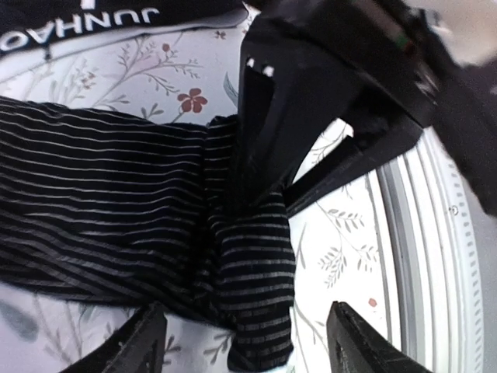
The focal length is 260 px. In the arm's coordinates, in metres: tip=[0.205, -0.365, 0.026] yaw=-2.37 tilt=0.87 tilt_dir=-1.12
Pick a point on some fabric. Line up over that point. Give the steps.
Fabric: pixel (114, 221)
Going straight down, the gripper lands at: (247, 316)
Offset right in the picture ≈ -0.054 m
Offset up in the picture ≈ 0.036 m
Picture right, in the arm's axes = (cos(yaw), sin(yaw)) = (cos(-2.37), sin(-2.37)) = (-0.717, -0.697)
Picture up, in the arm's axes = (-sin(yaw), cos(yaw)) = (0.697, -0.717)
Move = offset right × picture right + offset up × picture up = -0.054 × (-0.717, -0.697) + 0.036 × (0.697, -0.717) = (0.064, 0.012) m
Target = tip + move = (0.205, -0.365) + (0.064, 0.012) = (0.269, -0.353) m
Length of the move = √(0.064² + 0.012²) = 0.065 m
Lined up before moving (within 0.02 m)? 0.065 ≥ 0.02, so no
